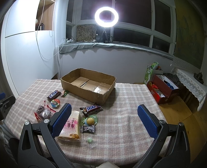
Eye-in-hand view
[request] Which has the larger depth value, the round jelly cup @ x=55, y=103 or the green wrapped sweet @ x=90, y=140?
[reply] The round jelly cup is further away.
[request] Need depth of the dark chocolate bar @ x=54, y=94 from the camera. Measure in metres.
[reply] Around 0.328 metres.
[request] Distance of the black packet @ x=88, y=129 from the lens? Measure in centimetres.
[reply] I'd say 21.5 centimetres.
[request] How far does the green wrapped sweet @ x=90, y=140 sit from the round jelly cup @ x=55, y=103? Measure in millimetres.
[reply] Looks like 210 millimetres.
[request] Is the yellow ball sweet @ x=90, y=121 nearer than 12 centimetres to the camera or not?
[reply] No
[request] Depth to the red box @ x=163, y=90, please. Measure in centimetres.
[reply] Around 64.9 centimetres.
